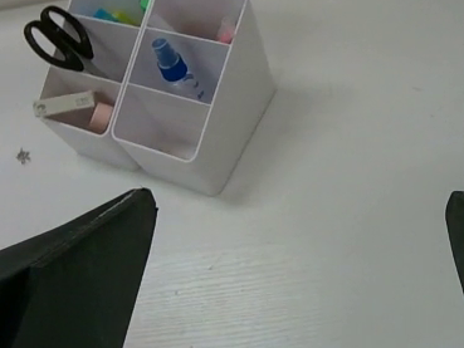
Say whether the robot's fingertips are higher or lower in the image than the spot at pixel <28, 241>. The robot's fingertips are higher in the image.
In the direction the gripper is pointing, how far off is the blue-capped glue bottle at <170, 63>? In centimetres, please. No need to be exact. About 24 cm along the axis.
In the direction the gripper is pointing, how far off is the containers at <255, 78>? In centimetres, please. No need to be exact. About 27 cm along the axis.
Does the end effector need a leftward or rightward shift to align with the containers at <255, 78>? Confirmed: left.
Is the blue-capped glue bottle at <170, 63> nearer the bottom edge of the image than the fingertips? No.
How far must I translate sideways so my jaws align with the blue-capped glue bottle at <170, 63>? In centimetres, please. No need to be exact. Just about 11 cm left.
